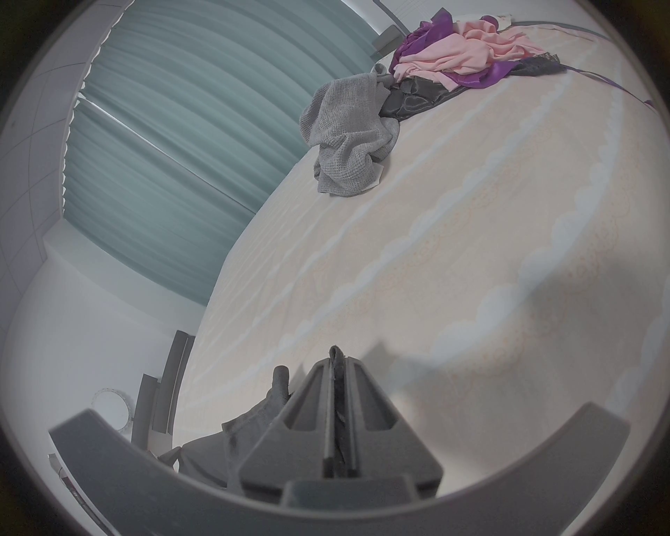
(1) Please verify whether the lens is less than 30 centimeters from the surface at <326, 314>.
Solution: Yes
(2) Say the depth of the surface at <453, 360>. (in centimeters) Number only.
Solution: 7.3
(3) Report the depth value at the surface at <305, 206>. (in centimeters) Number only.
Solution: 35.6
(4) Could you estimate how far the surface at <352, 339> is from the camera (centimeters)? Number only.
Solution: 12.2
(5) The surface at <421, 250> is how far from the camera (centimeters)? Number only.
Solution: 11.7
(6) Is the surface at <207, 235> nearer to the camera than the surface at <450, 207>, or the other way round?
Solution: surface at <450, 207>
